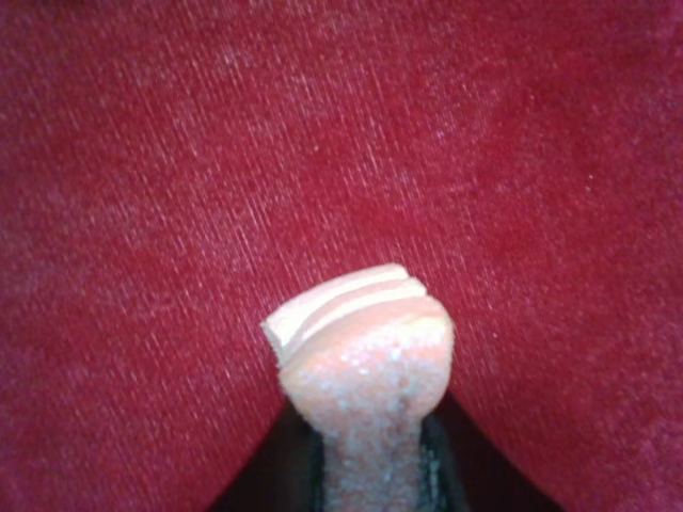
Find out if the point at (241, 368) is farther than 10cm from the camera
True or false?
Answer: True.
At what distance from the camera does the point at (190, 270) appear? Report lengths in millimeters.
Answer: About 179mm.
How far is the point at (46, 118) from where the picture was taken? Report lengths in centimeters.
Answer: 16.7cm from the camera.
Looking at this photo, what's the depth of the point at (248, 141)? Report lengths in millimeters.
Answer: The depth is 170mm.
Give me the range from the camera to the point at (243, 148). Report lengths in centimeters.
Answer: Estimated at 17.1cm.
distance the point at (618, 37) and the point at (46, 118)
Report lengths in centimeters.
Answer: Around 14.9cm.
